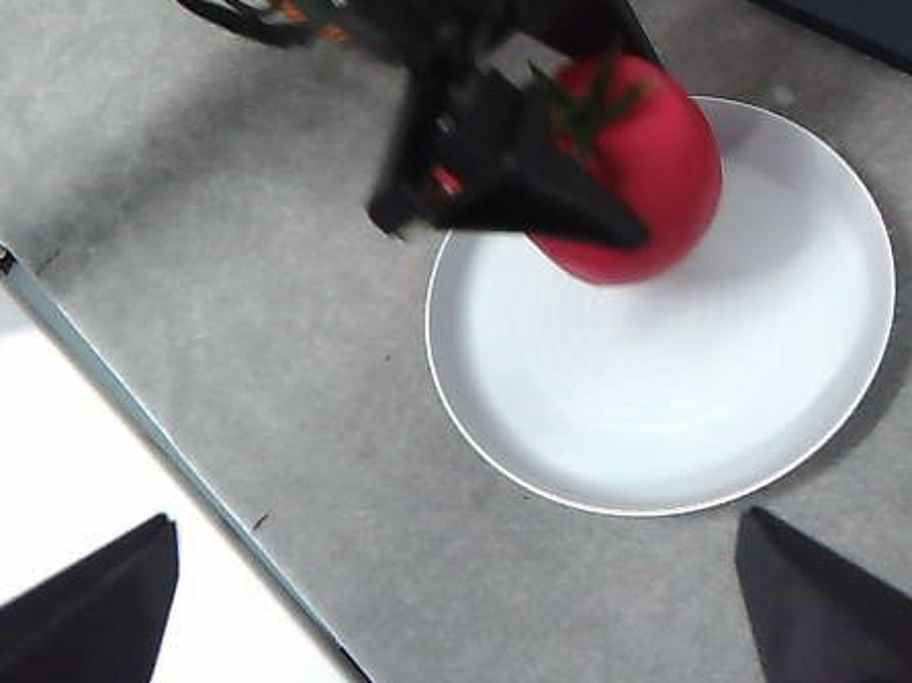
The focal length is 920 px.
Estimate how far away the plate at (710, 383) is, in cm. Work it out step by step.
True size ≈ 18.3 cm
Opposite edges: (464, 441), (879, 211)
Size in the image = √((879 - 464)² + (441 - 211)²) = 474 px
Distance = focal length × true size / size in the image = 920 × 18.3 / 474 = 35.5 cm
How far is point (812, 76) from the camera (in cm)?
40.3
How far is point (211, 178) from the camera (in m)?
0.510
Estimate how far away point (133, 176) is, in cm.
53.3
